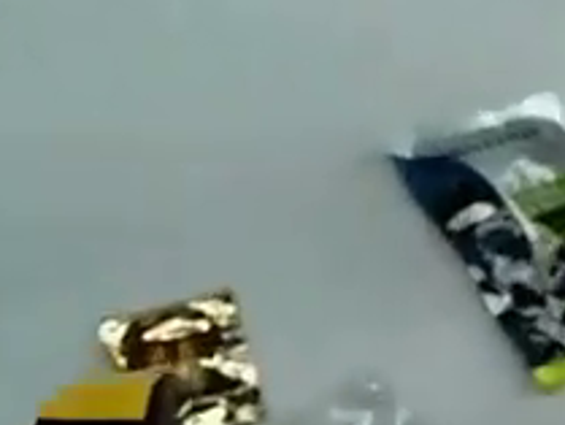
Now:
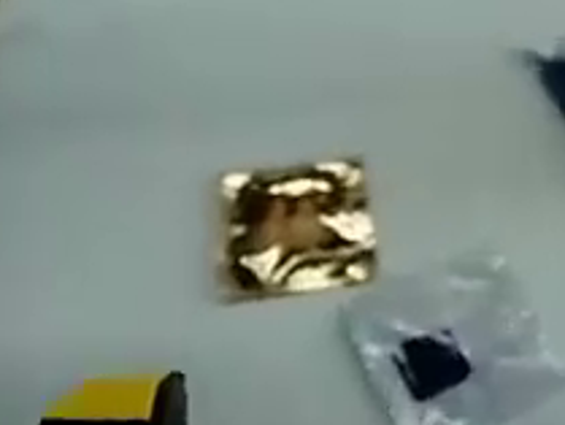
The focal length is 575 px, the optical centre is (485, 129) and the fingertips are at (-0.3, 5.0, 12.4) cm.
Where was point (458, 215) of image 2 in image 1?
[337, 341]
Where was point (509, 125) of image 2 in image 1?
[376, 235]
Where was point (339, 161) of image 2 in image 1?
[210, 297]
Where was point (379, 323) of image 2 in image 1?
out of view
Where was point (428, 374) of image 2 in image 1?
out of view
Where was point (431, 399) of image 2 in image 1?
out of view
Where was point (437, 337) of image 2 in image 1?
out of view
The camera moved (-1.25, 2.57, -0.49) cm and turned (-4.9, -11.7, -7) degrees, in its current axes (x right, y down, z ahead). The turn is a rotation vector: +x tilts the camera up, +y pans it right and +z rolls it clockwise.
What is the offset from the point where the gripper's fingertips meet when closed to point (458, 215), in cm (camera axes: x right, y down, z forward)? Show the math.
In image 1: (337, 341)
Lens distortion: too large to triangulate
Estimated depth ≈ 23.1 cm
Right of the camera = (x - centre x) × depth / focal length = (458 - 485) × 23.1 / 575 = -1.1 cm
Down from the camera = (y - centre y) × depth / focal length = (215 - 129) × 23.1 / 575 = 3.5 cm
From the fingertips = (right, down, depth) - fingertips = (-1.1, 3.5, 23.1) - (-0.3, 5.0, 12.4) = (-0.8, -1.5, 10.7) cm
Between the fingers? no
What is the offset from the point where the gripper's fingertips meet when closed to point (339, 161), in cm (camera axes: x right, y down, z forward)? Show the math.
In image 1: (210, 297)
Lens distortion: too large to triangulate
Estimated depth ≈ 24.5 cm
Right of the camera ≈ -6.4 cm
Down from the camera ≈ 1.4 cm
From the fingertips = (right, down, depth) - fingertips = (-6.4, 1.4, 24.5) - (-0.3, 5.0, 12.4) = (-6.1, -3.6, 12.1) cm
Between the fingers? no
